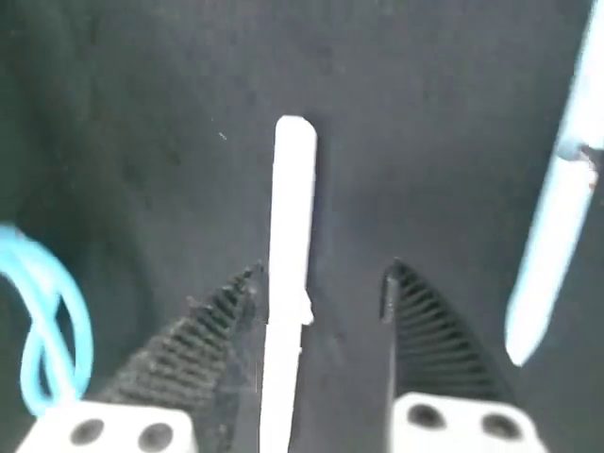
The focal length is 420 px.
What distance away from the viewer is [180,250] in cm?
15.6

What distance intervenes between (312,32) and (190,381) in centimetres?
10.8

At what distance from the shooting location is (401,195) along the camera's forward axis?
151 mm

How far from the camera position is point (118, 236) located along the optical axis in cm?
15.4

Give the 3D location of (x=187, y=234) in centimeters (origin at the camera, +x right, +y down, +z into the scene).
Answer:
(-4.4, 0.3, 15.4)

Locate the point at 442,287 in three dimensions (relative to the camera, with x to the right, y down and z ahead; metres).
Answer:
(0.050, 0.023, 0.161)

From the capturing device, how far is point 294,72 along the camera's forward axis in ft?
0.46

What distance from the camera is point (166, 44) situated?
5.37 inches

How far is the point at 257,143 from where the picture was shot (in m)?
0.15

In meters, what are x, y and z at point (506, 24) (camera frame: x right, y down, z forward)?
(0.063, -0.065, 0.136)

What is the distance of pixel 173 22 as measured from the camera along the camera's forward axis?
0.14 m

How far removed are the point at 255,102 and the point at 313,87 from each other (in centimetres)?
2.0

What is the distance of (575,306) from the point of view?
16.4 centimetres

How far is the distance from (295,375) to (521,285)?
3.64 inches

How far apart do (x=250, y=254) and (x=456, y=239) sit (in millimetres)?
76

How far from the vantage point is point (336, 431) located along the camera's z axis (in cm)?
18.0

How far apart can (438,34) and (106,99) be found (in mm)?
110

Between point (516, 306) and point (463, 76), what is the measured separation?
0.08 meters
